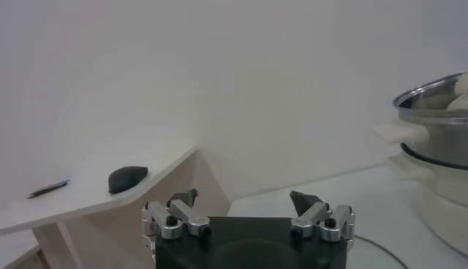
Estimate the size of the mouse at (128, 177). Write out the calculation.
True size ~ 8.5 cm
Endpoints: (108, 184), (147, 171)
Size in pixels = sqrt((147 - 108)**2 + (184 - 171)**2) = 41 px
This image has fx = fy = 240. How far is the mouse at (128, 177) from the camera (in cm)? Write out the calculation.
Depth = focal length * true size / size in pixels = 240 * 8.5 / 41 = 49.8 cm
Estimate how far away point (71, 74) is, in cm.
76.0
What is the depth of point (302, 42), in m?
0.62
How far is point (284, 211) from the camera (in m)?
0.61
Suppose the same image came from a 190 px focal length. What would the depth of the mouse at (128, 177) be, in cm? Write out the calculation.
Depth = focal length * true size / size in pixels = 190 * 8.5 / 41 = 39.4 cm
